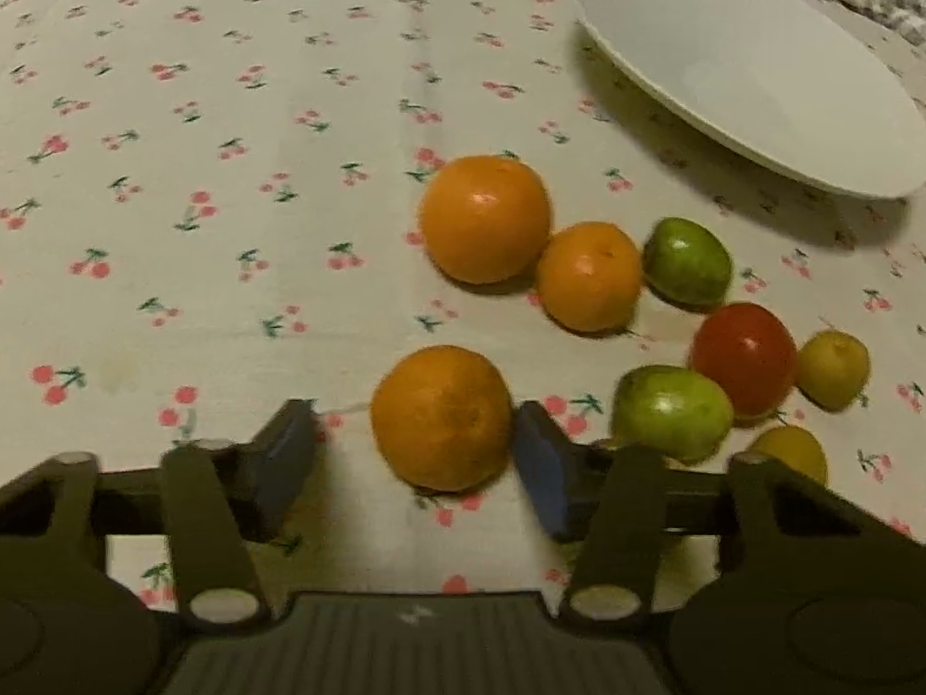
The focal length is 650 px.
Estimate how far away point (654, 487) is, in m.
0.09
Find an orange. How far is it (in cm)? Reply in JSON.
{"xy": [439, 410], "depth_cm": 14.4}
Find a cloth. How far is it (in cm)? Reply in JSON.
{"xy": [144, 166], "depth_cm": 22.7}
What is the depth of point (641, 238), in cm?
23.5
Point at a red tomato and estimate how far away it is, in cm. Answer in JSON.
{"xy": [743, 347], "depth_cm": 17.1}
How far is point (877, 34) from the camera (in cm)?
38.3
